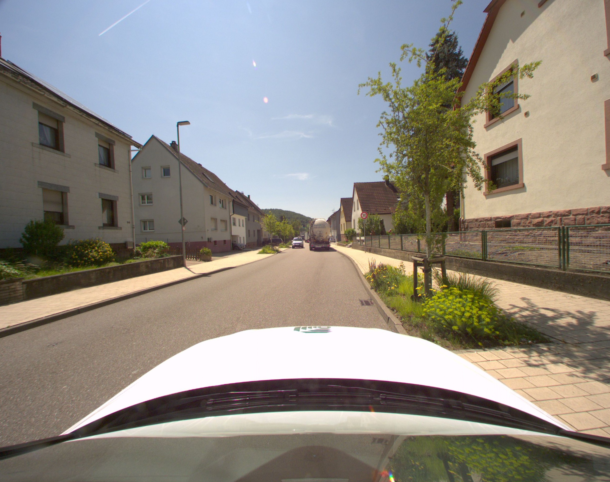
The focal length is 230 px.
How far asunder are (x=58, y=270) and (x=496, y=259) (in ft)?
43.9

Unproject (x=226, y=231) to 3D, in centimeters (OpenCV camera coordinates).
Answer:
(-1054, -105, 2893)

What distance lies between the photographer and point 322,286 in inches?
282

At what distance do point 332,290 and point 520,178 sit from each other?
7977 millimetres

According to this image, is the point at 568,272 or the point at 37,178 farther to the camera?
the point at 37,178

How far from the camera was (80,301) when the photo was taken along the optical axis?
18.2 feet

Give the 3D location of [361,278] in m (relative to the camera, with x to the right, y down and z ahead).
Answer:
(1.88, 1.39, 8.25)

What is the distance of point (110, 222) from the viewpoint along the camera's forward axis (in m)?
12.5

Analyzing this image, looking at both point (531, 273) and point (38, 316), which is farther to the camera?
point (531, 273)

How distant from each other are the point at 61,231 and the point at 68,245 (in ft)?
1.81

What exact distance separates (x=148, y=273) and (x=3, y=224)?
4551 millimetres

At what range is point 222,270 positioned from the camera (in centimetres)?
1123

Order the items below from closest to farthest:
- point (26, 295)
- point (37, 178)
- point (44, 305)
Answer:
point (44, 305)
point (26, 295)
point (37, 178)

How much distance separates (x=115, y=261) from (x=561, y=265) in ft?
47.3

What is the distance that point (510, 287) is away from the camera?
17.3 ft

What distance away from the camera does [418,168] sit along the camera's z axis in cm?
381

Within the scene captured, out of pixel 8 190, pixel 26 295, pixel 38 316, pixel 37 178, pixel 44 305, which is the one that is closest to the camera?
pixel 38 316

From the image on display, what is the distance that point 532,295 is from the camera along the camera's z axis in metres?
4.54

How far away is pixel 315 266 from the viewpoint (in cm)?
1228

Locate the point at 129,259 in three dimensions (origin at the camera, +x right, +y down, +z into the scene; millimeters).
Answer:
(-8837, 939, 11214)

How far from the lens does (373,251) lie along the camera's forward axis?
713 inches

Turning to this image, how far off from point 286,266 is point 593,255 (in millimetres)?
10564
